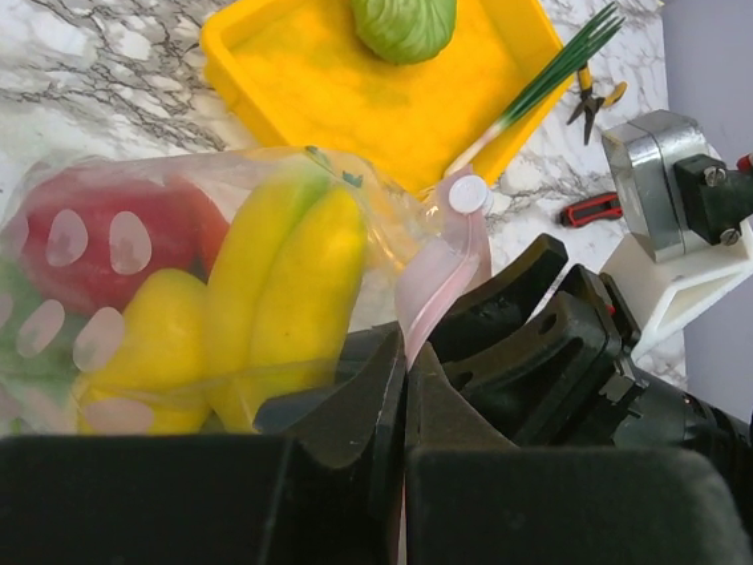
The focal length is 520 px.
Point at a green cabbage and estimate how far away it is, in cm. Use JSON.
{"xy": [405, 1], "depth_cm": 44.2}
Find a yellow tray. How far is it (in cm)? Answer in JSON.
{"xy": [290, 67], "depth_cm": 45.4}
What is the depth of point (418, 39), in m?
0.462
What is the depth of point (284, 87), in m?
0.450
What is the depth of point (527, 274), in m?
0.202
